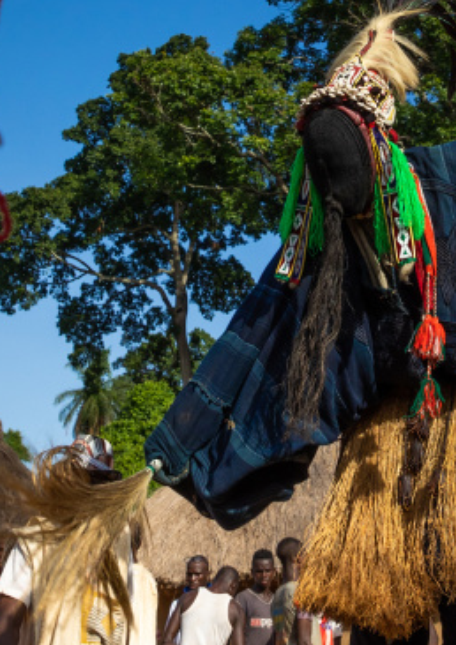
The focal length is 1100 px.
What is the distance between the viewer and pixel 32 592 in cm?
545

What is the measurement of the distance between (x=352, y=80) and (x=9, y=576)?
3710mm

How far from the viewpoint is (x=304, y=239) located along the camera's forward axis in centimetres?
303

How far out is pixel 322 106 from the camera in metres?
2.96

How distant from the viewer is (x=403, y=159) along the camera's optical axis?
299 cm

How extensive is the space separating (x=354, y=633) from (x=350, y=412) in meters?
0.60

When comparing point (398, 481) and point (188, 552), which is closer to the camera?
point (398, 481)

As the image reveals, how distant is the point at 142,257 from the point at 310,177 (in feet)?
83.9

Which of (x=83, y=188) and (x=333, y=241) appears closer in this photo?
(x=333, y=241)

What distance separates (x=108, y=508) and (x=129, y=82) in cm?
2311

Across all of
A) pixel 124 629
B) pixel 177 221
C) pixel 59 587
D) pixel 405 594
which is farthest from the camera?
pixel 177 221

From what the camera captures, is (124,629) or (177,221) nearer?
(124,629)

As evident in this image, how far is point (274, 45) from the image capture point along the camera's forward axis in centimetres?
2221

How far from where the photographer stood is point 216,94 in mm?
20998

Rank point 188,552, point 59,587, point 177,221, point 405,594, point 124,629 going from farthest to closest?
point 177,221
point 188,552
point 124,629
point 59,587
point 405,594

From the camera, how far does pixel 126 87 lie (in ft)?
85.0

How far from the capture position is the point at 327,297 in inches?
114

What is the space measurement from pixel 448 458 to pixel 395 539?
253 mm

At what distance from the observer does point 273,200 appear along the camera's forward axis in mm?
21154

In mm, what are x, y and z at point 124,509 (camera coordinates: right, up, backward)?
(-266, -481, -2804)

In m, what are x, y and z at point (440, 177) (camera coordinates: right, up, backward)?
(0.58, 0.39, -3.06)

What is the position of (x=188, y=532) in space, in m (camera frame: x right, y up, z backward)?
(-0.52, -2.76, -14.34)

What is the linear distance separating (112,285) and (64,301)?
4.38ft
